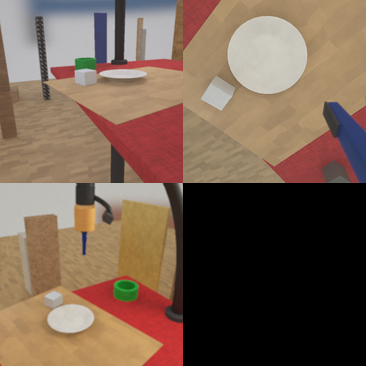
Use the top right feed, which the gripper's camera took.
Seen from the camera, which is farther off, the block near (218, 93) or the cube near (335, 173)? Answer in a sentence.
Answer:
I'd go with the cube.
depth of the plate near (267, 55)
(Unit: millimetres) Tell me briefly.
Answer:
Around 361 millimeters.
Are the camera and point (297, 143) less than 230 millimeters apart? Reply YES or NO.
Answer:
NO
